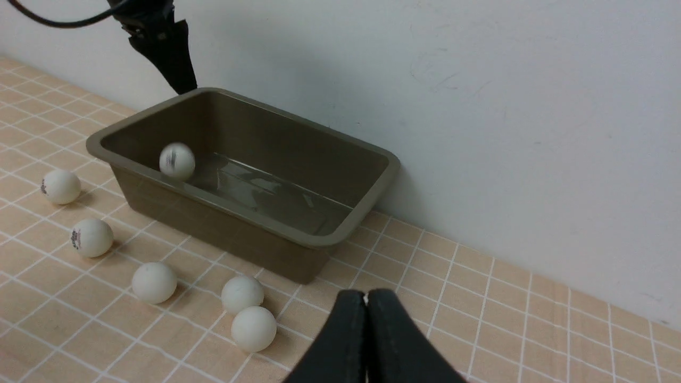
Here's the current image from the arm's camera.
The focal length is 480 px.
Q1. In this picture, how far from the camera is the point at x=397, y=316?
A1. 9.8 centimeters

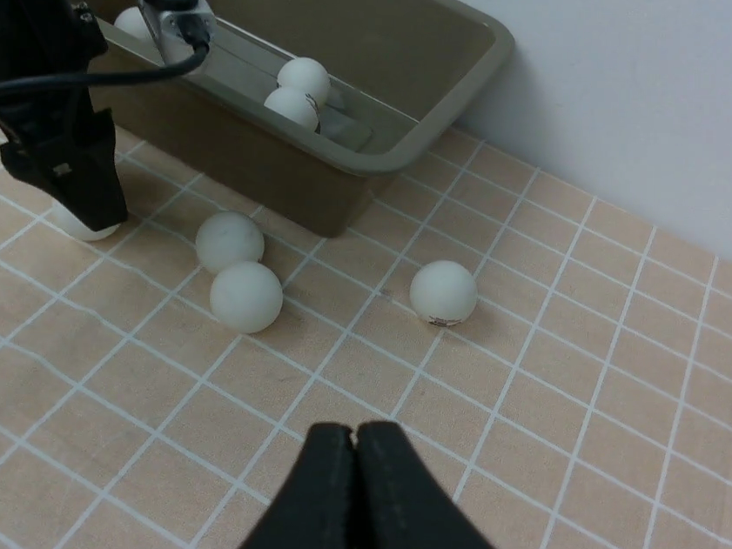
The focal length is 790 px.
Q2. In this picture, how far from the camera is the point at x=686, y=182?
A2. 58.4 centimeters

